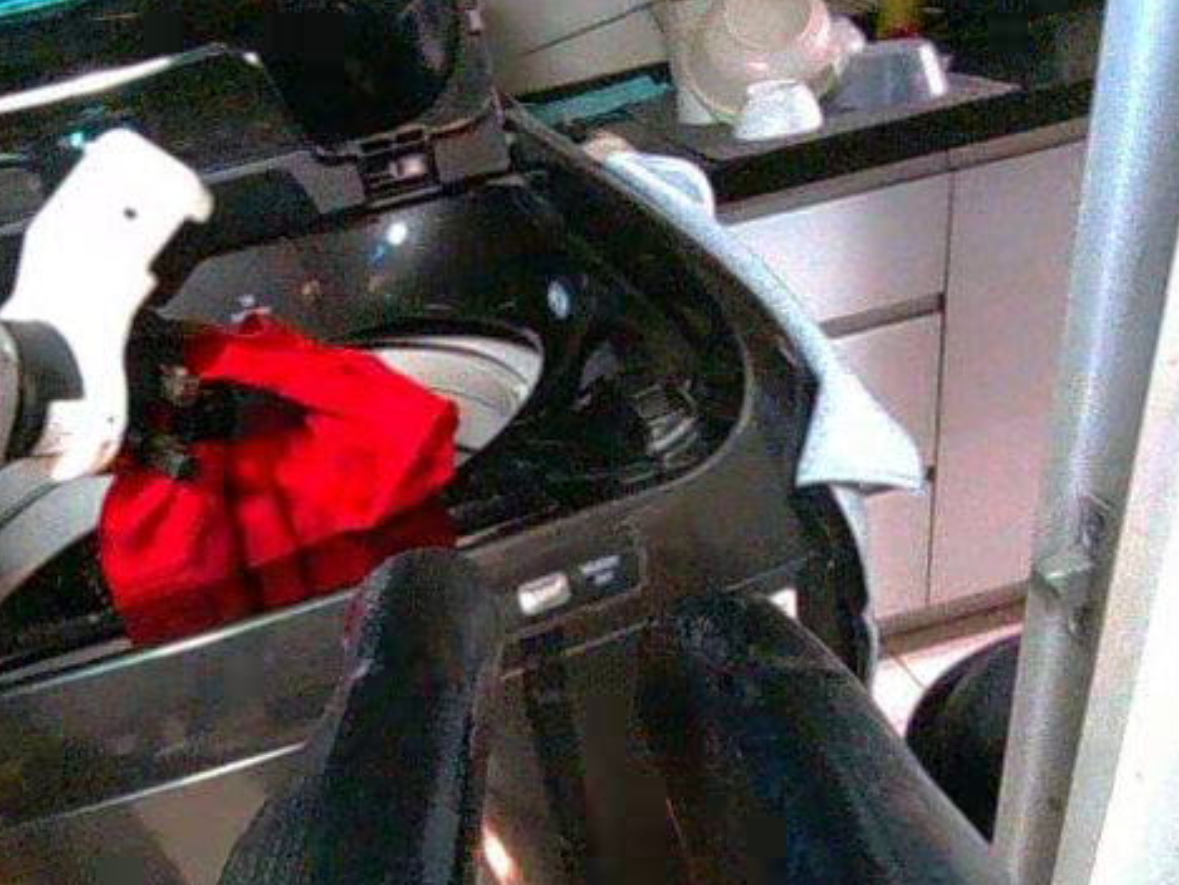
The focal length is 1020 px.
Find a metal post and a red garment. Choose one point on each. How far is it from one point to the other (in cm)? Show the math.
Metal post: at (1162, 23), depth ≈ 24.8 cm
Red garment: at (207, 549), depth ≈ 42.4 cm
Difference across the image ≈ 31.0 cm
Depth difference = 42.4 − 24.8 = 17.6 cm
Straight-line distance = √(difference across the image² + depth difference²) = √(31.0² + 17.6²) = 35.6 cm
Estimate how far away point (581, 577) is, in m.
0.340
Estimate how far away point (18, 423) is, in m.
0.324
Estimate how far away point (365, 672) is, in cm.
8.2
